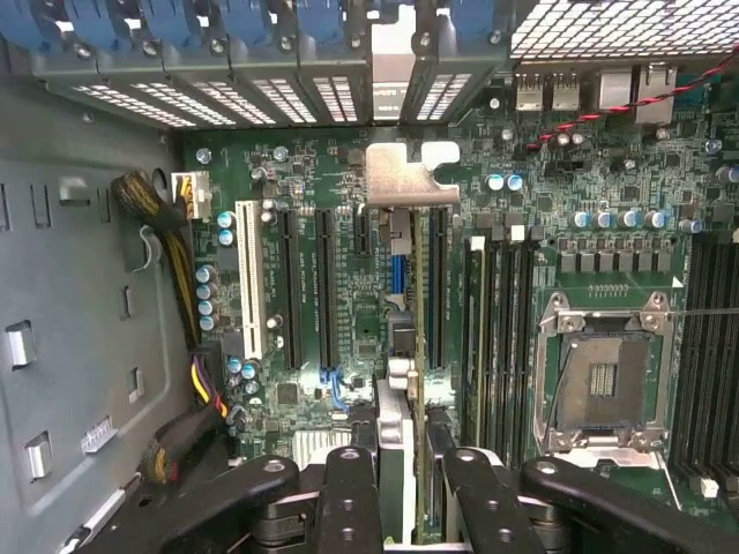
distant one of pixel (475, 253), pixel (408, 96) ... pixel (475, 253)
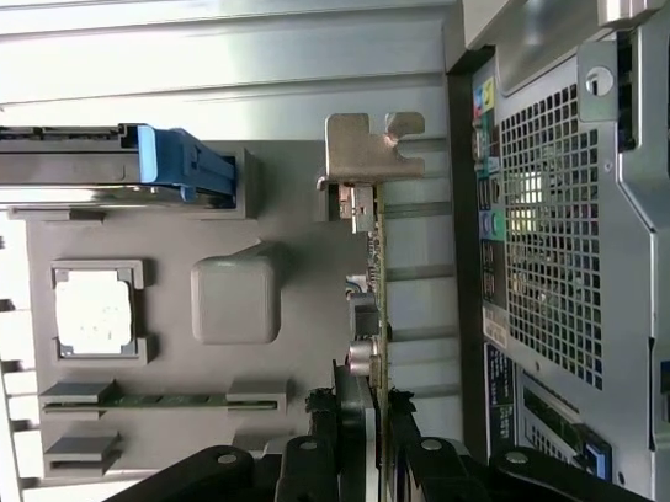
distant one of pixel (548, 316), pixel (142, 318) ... pixel (142, 318)
